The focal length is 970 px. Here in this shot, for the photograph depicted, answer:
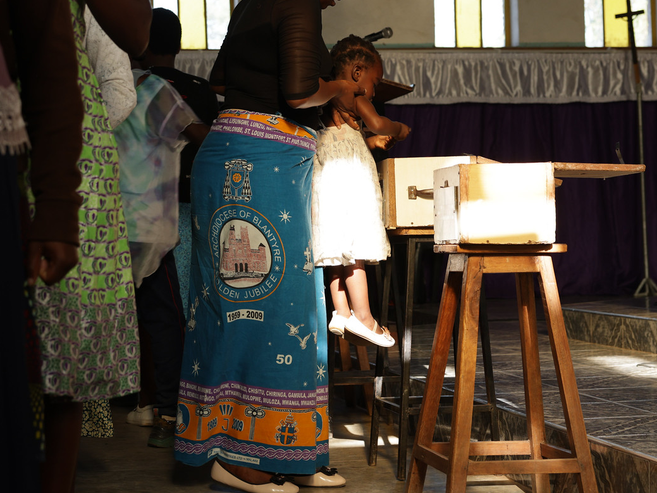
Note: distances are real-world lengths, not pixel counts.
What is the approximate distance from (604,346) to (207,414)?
3237 mm

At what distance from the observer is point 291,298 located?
9.84 ft

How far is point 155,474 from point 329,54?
5.13 feet

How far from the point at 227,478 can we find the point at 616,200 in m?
6.90

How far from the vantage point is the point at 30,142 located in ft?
4.12

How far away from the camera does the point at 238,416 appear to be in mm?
3017

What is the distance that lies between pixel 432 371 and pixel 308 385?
15.9 inches

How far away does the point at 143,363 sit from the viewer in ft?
13.8

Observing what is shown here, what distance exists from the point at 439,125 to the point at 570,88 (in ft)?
4.16

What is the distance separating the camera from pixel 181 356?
4094 millimetres

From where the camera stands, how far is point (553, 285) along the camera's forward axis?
2742 mm

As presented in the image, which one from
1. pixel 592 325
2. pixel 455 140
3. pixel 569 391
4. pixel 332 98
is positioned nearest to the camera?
pixel 569 391

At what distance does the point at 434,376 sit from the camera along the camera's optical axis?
2815 millimetres

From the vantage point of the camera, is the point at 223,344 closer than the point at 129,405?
Yes

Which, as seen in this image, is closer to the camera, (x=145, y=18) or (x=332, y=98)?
(x=145, y=18)

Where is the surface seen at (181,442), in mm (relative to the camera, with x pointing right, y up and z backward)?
(-467, -622, -3087)

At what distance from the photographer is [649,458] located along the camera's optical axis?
2.59 metres

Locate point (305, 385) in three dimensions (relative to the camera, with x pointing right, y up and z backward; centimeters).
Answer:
(-7, -42, -299)

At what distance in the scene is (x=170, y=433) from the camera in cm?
390

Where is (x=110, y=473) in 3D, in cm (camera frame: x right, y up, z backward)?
(-75, -77, -331)

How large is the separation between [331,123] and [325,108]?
0.07m

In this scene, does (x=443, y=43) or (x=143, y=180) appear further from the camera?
(x=443, y=43)

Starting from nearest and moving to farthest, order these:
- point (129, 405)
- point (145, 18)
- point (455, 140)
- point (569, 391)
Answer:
point (145, 18), point (569, 391), point (129, 405), point (455, 140)
